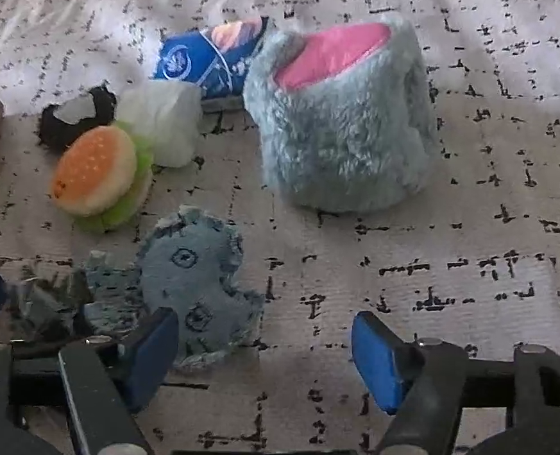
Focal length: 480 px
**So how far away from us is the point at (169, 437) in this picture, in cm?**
17.4 cm

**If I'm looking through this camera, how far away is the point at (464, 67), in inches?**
9.8 in

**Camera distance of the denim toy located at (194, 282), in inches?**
7.1 in

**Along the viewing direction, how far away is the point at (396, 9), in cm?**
28.5 cm

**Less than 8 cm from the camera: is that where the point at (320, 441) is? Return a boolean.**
false

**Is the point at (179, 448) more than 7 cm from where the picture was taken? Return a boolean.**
true

